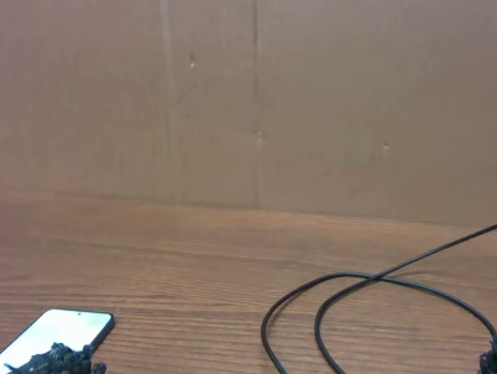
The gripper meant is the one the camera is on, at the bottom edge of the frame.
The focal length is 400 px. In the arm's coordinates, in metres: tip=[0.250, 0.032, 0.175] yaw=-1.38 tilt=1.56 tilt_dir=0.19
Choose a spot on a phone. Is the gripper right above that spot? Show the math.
Phone: at (77, 328)
Going straight down, the gripper lands: below the picture
Offset right in the picture ≈ -0.198 m
Offset up in the picture ≈ 0.225 m
Picture right, in the arm's axes = (cos(yaw), sin(yaw)) = (cos(-1.38), sin(-1.38)) = (0.190, -0.982)
Picture up, in the arm's axes = (-sin(yaw), cos(yaw)) = (0.982, 0.190)
Move = offset right × picture right + offset up × picture up = -0.198 × (0.190, -0.982) + 0.225 × (0.982, 0.190) = (0.183, 0.237) m
Goal = tip + move = (0.250, 0.032) + (0.183, 0.237) = (0.433, 0.269) m
Length of the move = √(0.183² + 0.237²) = 0.299 m
Lined up (within 0.02 m)? 0.299 ≥ 0.02, so no
